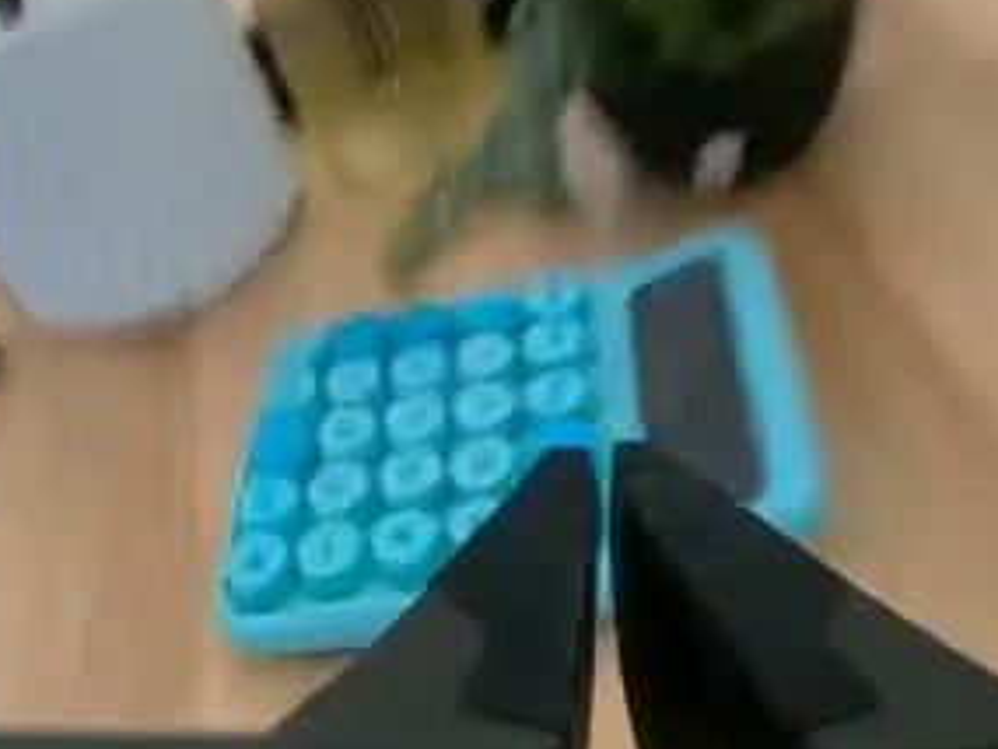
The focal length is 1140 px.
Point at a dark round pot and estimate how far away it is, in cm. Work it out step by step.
Position in the image: (695, 117)
Endpoints: (635, 156), (844, 58)
Size in pixels = sqrt((844 - 635)^2 + (156 - 58)^2) = 231 px
Physical size ≈ 7.1 cm
Distance from the camera = focal length * physical size / size in pixels = 1140 * 7.1 / 231 = 35.0 cm
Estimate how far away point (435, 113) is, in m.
0.461
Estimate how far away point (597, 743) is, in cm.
24.8
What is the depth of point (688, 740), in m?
0.079
